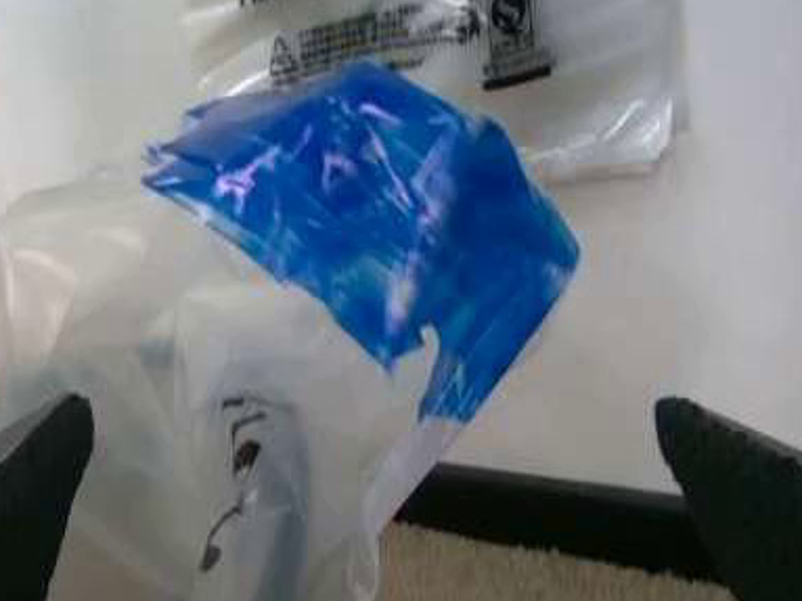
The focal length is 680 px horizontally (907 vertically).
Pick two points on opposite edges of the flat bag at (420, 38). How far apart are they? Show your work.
True size ≈ 31.4 cm
Edge pixels: (189, 38), (681, 38)
Apparent size = 681 - 189 = 492 px
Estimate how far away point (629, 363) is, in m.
0.433
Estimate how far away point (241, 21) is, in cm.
46.2
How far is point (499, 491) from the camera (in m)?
0.524
